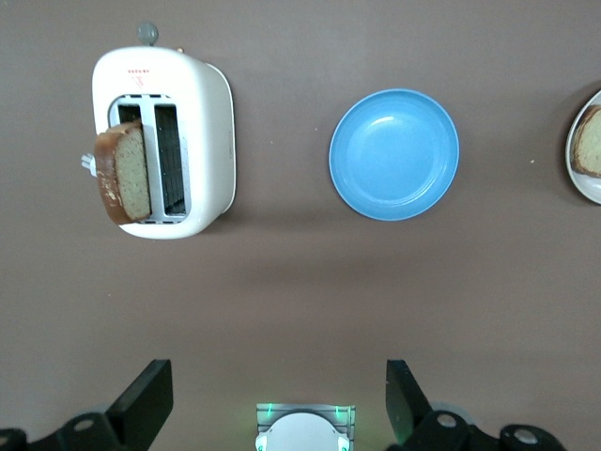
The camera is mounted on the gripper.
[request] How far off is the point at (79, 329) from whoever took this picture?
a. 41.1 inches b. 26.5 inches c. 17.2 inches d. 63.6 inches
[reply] b
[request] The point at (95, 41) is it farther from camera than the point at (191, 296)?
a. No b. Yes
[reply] a
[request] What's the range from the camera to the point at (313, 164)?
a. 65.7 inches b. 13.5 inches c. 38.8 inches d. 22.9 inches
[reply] d
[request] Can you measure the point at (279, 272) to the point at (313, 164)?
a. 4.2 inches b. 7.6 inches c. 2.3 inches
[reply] b
